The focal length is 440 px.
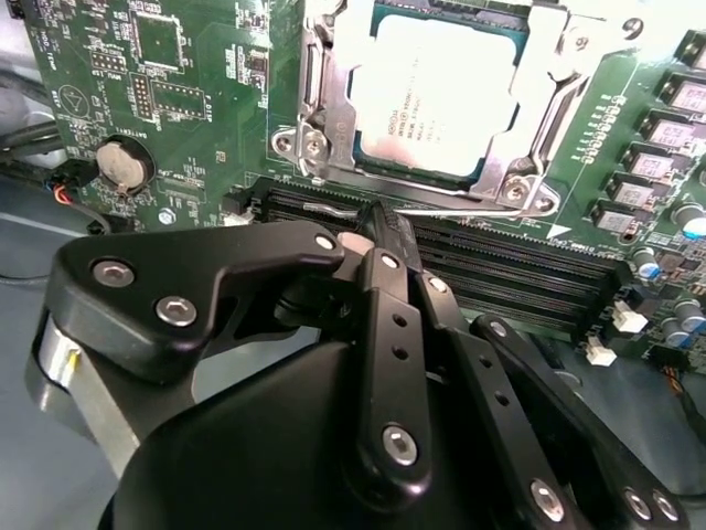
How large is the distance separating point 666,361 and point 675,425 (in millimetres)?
28

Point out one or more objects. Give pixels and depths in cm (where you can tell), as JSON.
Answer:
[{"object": "red-and-black wire", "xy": [64, 194]}, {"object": "cpu", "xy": [431, 98], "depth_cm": 13.1}]

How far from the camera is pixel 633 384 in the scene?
17.9cm

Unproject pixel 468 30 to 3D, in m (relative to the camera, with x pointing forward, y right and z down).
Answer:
(0.118, 0.032, -0.063)

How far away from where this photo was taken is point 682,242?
0.493 feet

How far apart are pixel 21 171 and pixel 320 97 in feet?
0.56

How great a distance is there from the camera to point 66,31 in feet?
0.49

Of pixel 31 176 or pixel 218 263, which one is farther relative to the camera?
pixel 31 176

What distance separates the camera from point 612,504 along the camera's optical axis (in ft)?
0.26

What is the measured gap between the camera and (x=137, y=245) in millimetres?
83

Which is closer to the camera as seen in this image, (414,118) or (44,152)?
(414,118)

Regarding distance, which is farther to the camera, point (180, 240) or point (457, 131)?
point (457, 131)

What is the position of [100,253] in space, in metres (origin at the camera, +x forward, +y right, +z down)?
(0.077, -0.045, -0.001)

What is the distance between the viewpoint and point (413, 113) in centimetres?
13.5

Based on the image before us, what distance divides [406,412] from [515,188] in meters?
0.10

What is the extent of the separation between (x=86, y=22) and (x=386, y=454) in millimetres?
167

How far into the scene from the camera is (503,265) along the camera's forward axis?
170 millimetres

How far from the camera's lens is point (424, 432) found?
0.07m
